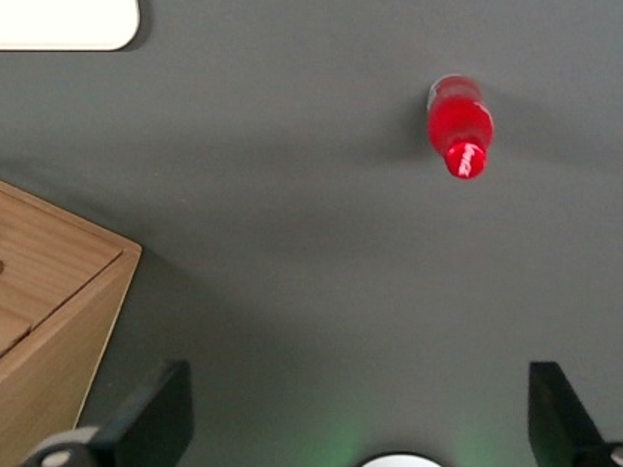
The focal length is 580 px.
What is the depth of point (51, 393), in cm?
55.0
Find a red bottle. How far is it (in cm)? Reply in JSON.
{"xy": [460, 119], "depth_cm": 42.7}
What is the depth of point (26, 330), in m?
0.467
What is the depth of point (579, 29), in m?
0.534
